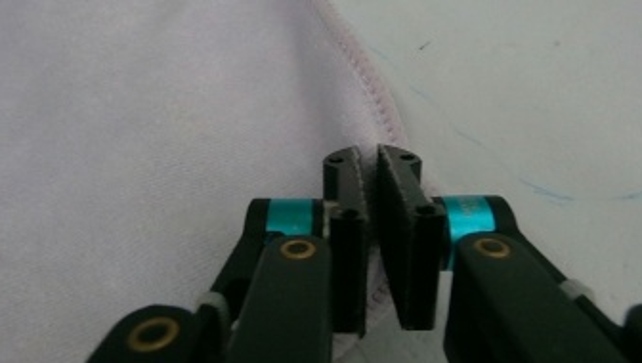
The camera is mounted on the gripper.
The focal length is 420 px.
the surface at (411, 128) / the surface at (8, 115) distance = 121 mm
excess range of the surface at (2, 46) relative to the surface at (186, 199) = 34 mm
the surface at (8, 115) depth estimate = 125 mm
